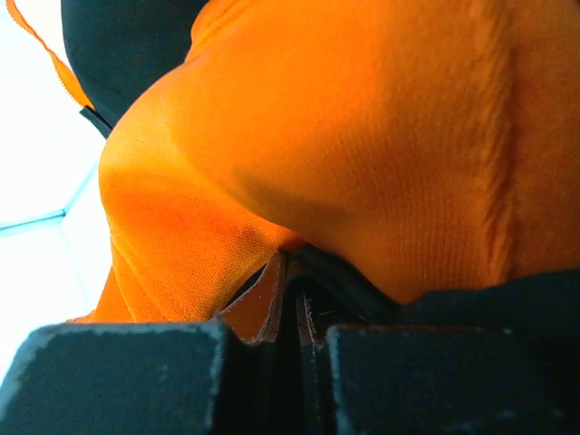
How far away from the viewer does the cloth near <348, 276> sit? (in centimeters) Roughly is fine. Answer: Roughly 11 cm from the viewpoint.
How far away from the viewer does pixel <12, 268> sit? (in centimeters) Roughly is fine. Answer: Roughly 84 cm from the viewpoint.
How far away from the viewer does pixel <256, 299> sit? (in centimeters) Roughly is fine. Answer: Roughly 9 cm from the viewpoint.
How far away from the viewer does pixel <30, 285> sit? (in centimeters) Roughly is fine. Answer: Roughly 85 cm from the viewpoint.
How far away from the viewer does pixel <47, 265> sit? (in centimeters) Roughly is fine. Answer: Roughly 88 cm from the viewpoint.
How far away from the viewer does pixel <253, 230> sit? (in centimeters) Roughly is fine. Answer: Roughly 13 cm from the viewpoint.
